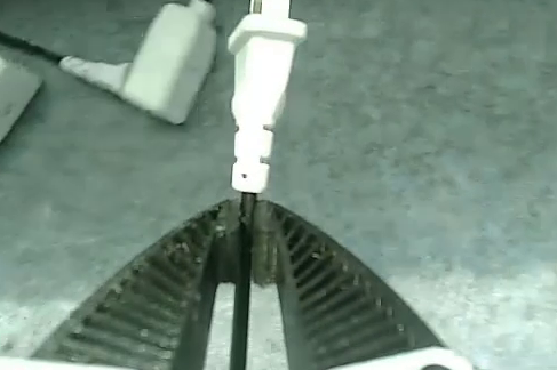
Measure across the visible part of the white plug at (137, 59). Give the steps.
Actual size ≈ 4.4 cm
Opposite edges: (120, 97), (164, 6)
Size in the image = √((164 − 120)² + (97 − 6)²) = 101 px
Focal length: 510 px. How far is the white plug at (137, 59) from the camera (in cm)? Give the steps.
Distance from the camera = focal length × actual size / size in the image = 510 × 4.4 / 101 = 22.2 cm
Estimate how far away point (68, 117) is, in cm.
24.9
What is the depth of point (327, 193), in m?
0.238
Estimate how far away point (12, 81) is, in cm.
23.3
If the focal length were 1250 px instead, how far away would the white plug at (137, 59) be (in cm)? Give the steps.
Distance from the camera = focal length × actual size / size in the image = 1250 × 4.4 / 101 = 54.5 cm
